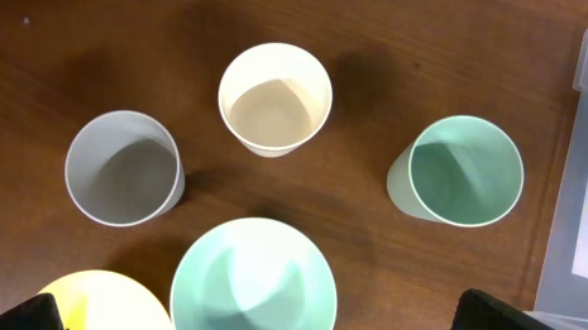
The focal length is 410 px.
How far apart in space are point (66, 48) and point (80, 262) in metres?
0.195

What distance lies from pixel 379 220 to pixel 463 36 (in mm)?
191

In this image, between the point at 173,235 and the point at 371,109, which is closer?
the point at 173,235

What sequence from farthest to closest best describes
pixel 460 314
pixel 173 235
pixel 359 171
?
pixel 359 171
pixel 173 235
pixel 460 314

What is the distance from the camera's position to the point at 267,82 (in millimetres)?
339

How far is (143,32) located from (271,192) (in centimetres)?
19.1

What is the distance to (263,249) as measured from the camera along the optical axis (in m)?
0.341

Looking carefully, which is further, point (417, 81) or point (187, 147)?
point (417, 81)

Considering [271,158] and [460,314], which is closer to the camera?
[460,314]

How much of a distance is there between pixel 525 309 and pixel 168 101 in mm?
354

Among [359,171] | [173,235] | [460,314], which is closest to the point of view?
[460,314]

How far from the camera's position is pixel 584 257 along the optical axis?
365mm

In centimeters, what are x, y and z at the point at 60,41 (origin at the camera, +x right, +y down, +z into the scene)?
(-21.7, -11.5, 36.5)

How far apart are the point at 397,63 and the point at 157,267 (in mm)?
280

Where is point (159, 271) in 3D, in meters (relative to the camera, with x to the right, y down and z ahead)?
(-0.113, 0.089, 0.336)

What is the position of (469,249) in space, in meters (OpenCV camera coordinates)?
(0.149, 0.072, 0.360)

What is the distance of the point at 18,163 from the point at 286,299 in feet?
0.857

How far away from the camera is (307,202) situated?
357 millimetres

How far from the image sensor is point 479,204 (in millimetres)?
318

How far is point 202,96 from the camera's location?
36.6 centimetres

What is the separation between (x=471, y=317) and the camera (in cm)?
9.2

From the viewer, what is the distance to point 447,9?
399 mm

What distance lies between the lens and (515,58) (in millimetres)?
395
